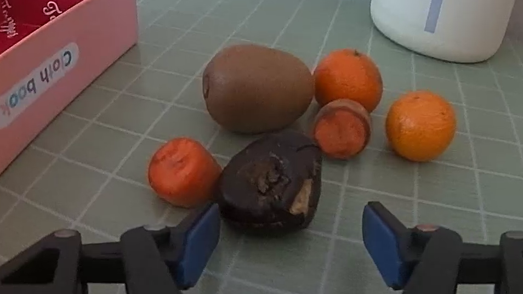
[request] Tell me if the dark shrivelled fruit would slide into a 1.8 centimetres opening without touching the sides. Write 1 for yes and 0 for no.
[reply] 0
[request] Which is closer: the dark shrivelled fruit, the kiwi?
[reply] the dark shrivelled fruit
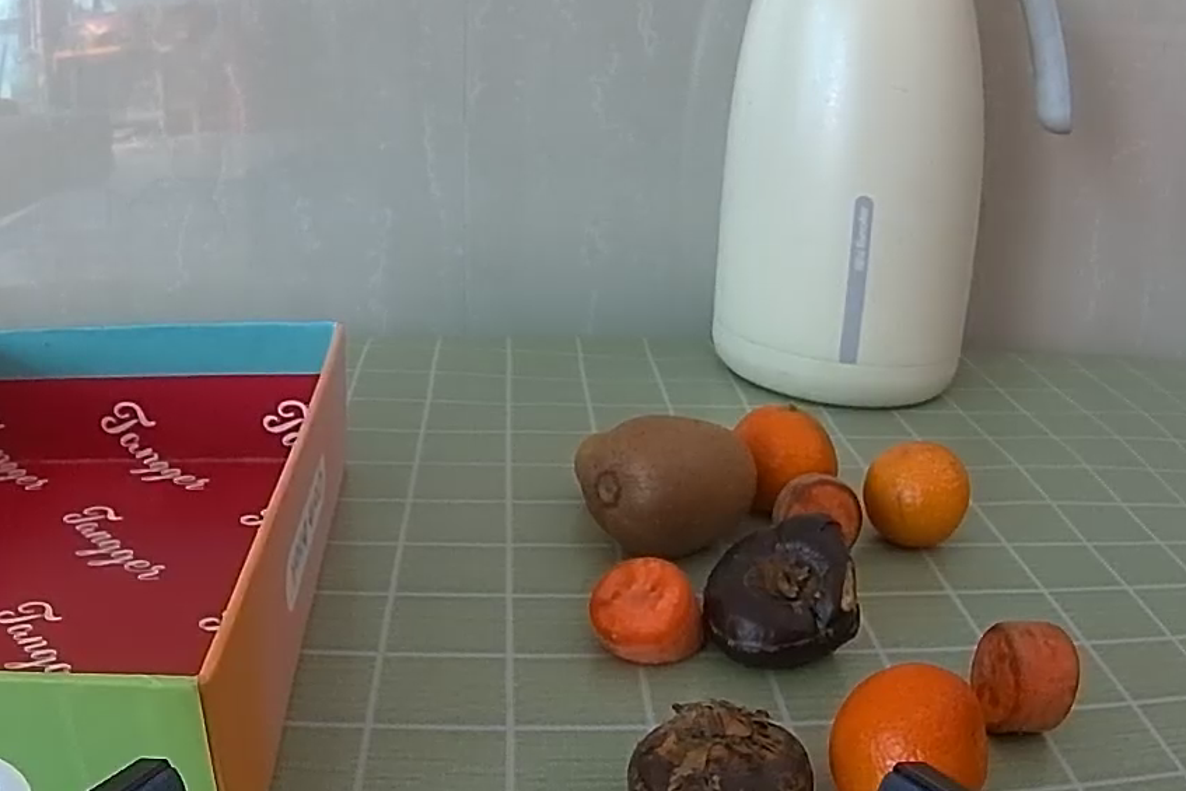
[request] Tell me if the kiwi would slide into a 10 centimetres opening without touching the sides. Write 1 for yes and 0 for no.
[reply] 1
